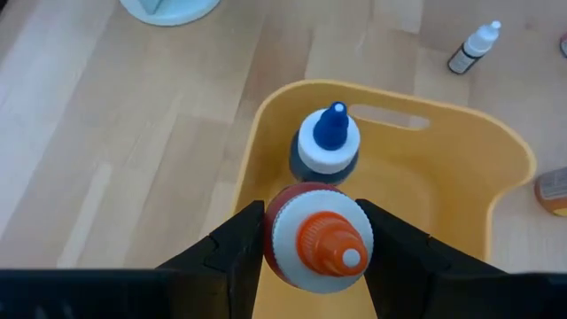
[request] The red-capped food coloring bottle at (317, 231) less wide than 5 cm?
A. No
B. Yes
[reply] B
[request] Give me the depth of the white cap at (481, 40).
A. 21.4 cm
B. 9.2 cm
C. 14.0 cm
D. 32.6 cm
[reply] A
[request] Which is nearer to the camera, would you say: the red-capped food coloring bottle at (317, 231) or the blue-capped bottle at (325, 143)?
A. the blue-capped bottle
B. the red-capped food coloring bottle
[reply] B
